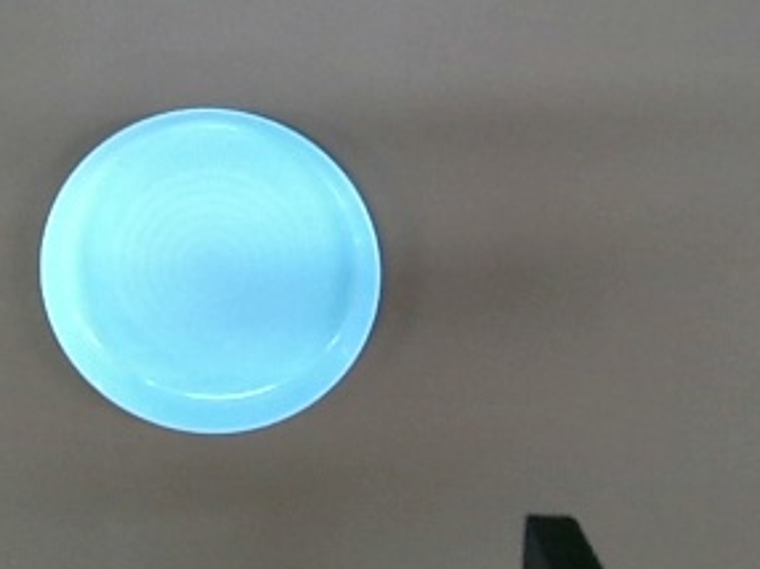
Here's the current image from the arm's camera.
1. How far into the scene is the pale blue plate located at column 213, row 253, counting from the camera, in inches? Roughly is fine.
23 inches.
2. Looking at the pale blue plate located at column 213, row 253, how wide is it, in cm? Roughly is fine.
Somewhere near 19 centimeters.
